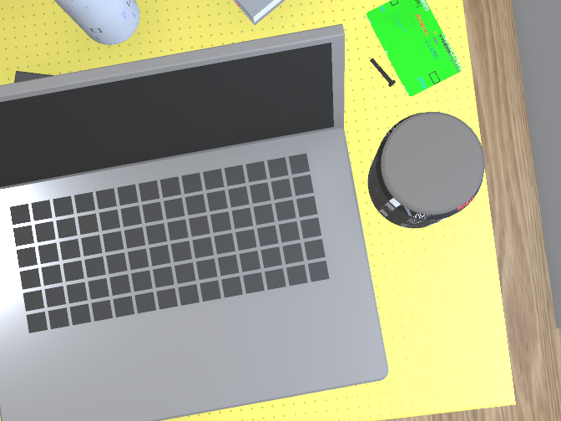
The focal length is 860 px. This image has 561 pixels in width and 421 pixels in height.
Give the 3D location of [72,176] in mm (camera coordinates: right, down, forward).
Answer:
(-182, -30, 762)

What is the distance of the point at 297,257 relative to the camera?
2.450 ft

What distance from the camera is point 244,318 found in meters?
0.746

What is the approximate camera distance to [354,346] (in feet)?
2.426

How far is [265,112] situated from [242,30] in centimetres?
13.3

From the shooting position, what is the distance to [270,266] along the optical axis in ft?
2.451

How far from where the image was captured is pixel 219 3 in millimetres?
780

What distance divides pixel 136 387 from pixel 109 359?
0.109 ft

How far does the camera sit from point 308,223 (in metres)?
0.748

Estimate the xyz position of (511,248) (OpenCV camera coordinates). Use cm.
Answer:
(41.5, 6.8, 153.7)

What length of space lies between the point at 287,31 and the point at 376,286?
24.2cm

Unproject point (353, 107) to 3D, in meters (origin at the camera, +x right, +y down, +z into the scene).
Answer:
(0.065, -0.092, 0.767)

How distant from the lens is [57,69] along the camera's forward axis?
78.3 centimetres

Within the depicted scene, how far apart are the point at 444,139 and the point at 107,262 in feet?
1.034

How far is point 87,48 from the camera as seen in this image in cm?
78.3

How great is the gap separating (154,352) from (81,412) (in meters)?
0.080

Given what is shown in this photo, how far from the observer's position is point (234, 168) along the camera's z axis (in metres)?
0.755

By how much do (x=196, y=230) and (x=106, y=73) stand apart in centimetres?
22.3
